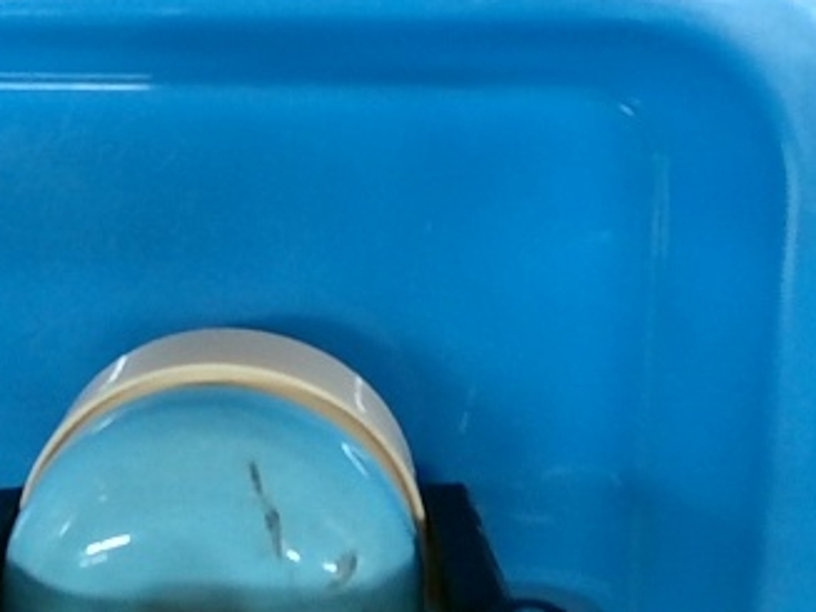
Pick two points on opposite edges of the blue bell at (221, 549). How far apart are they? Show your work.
True span ≈ 5.6 cm
Opposite edges: (8, 549), (425, 549)
Span in pixels = 425 − 8 = 417 px
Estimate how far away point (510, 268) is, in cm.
15.4
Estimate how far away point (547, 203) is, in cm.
15.2
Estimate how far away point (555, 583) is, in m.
0.159
